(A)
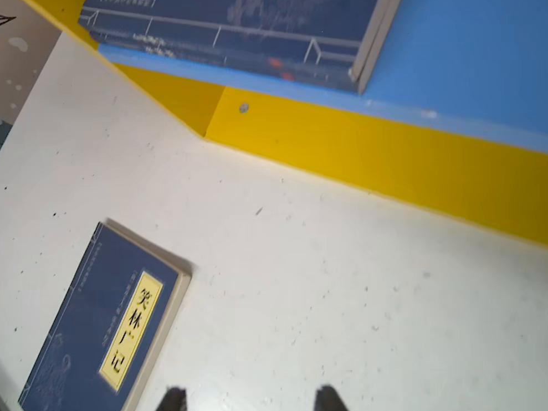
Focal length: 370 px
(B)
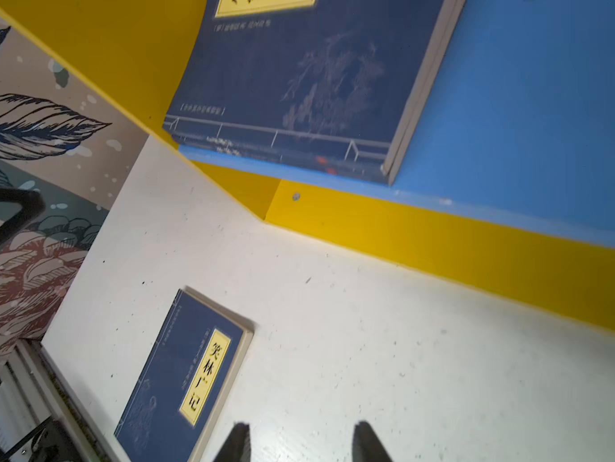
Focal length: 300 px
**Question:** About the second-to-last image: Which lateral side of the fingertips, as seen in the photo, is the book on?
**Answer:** Left

